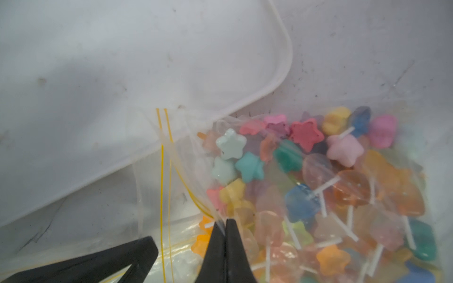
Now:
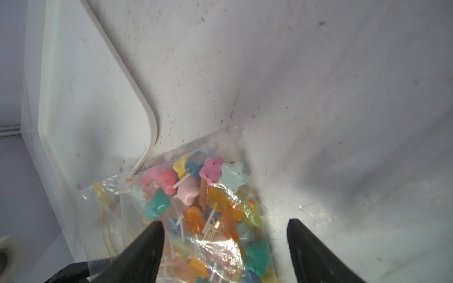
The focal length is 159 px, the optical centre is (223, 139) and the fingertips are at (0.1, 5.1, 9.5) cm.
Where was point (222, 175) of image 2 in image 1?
[396, 139]
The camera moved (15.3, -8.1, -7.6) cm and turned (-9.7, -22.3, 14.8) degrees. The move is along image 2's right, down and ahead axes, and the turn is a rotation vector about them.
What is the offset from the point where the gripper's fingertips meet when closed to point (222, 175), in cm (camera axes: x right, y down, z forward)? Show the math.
Match in image 1: (396, 139)
Lens distortion: small
Without the rotation = (396, 139) rotated by (9.7, 22.3, -14.8) degrees = (659, -8)
Parallax in x = 659 − 222 = 437 px
Pixels from centre = 659 − 223 = 436 px
Depth = (focal length × move right − pixels from centre × move ahead) / parallax = (159 × 15.3 − 436 × (-7.6)) / 437 = (2432.7 − (-3313.6)) / 437 = 5746.3 / 437 = 13.1 cm
Right of the camera ≈ -0.1 cm
Down from the camera ≈ 2.8 cm
From the fingertips = (right, down, depth) − fingertips = (-0.1, 2.8, 13.1) − (0.1, 5.1, 9.5) = (-0.2, -2.3, 3.6) cm
Between the fingers? no
